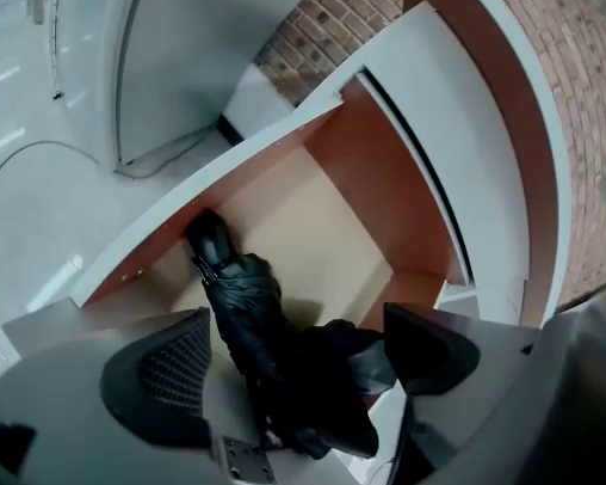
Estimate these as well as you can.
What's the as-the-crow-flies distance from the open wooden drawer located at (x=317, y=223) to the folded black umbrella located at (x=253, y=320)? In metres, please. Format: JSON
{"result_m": 0.146}
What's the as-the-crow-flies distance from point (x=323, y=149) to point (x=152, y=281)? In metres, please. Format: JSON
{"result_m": 0.262}
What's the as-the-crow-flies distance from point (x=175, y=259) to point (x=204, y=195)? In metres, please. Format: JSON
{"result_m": 0.108}
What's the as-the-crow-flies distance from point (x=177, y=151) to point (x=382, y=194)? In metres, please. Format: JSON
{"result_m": 0.954}
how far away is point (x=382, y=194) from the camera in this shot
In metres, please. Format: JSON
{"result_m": 0.207}
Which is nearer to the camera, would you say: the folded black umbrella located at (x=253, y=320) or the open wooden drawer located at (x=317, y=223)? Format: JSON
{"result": "folded black umbrella"}
